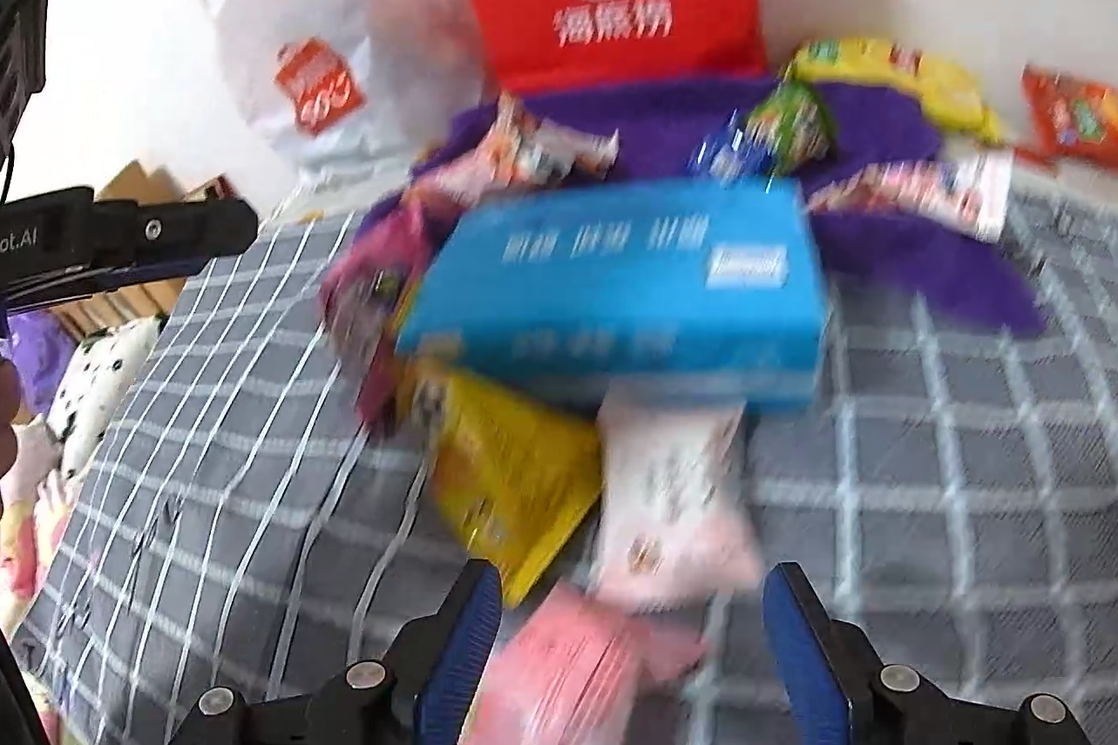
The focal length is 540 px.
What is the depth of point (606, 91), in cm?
36.5
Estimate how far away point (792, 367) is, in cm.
17.7
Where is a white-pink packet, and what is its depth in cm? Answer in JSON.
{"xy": [677, 539], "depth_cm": 17.1}
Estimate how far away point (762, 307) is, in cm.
16.5
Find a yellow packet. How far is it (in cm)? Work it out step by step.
Pixel: (518, 468)
Opposite edges: (440, 364), (567, 539)
Span in pixels = sqrt((567 - 440)^2 + (539 - 364)^2) = 216 px
Actual span: about 7.3 cm
Distance from the camera = focal length * actual span / span in pixels = 540 * 7.3 / 216 = 18.2 cm
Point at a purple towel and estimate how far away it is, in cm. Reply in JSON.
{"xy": [963, 275], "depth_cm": 20.8}
